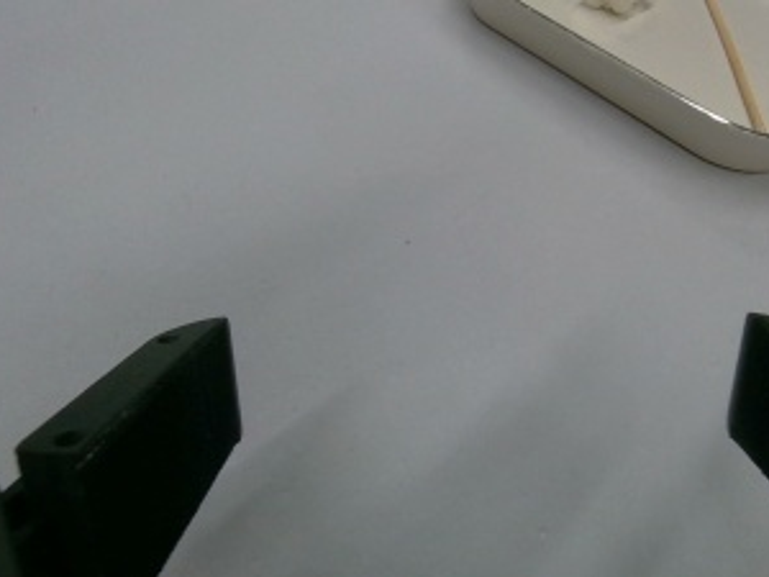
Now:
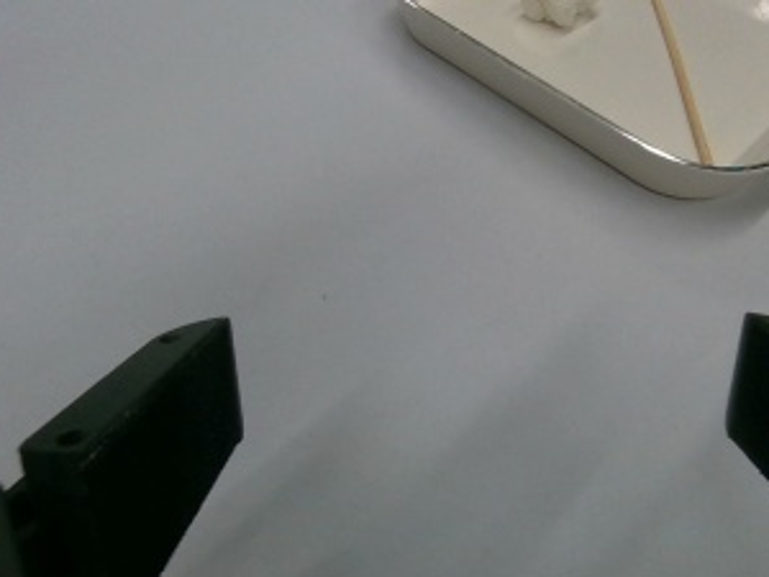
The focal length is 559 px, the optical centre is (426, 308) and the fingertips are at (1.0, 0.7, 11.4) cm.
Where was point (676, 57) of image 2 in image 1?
[728, 44]
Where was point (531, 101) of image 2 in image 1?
[596, 74]
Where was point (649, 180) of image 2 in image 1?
[708, 152]
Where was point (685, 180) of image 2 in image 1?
[743, 150]
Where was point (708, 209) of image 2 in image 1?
[764, 183]
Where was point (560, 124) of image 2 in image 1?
[622, 96]
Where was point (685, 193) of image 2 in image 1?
[742, 165]
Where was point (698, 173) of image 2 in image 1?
[756, 141]
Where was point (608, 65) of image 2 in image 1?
[664, 48]
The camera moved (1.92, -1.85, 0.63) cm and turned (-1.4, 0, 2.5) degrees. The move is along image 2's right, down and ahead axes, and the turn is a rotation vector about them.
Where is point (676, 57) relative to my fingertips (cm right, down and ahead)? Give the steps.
In image 1: (728, 44)
Lens distortion: small
Corrected for the turn = (728, 44) rotated by (1.4, 0, -2.5) degrees = (719, 14)
Shift in x = 719 - 676 = 43 px
Pixels from centre = 719 - 426 = 293 px
Depth = (focal length × move right - pixels from centre × move ahead) / shift = (559 × 1.92 - 293 × 0.63) / 43 = (1073.28 - 184.59) / 43 = 888.69 / 43 = 20.7 cm
Right of the camera ≈ 9.3 cm
Down from the camera ≈ -9.4 cm
From the fingertips = (right, down, depth) - fingertips = (9.3, -9.4, 20.7) - (1.0, 0.7, 11.4) = (8.3, -10.1, 9.3) cm
Between the fingers? no
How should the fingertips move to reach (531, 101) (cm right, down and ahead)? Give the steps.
In image 1: (596, 74)
Lens distortion: small
Corrected for the turn = (596, 74) rotated by (1.4, 0, -2.5) degrees = (587, 50)
Shift in x = 587 - 531 = 56 px
Pixels from centre = 587 - 426 = 161 px
Depth = (focal length × move right - pixels from centre × move ahead) / shift = (559 × 1.92 - 161 × 0.63) / 56 = (1073.28 - 101.43) / 56 = 971.85 / 56 = 17.4 cm
Right of the camera = (x - centre x) × depth / focal length = (531 - 426) × 17.4 / 559 = 3.3 cm
Down from the camera = (y - centre y) × depth / focal length = (101 - 308) × 17.4 / 559 = -6.4 cm
From the fingertips = (right, down, depth) - fingertips = (3.3, -6.4, 17.4) - (1.0, 0.7, 11.4) = (2.3, -7.1, 6.0) cm
Between the fingers? no
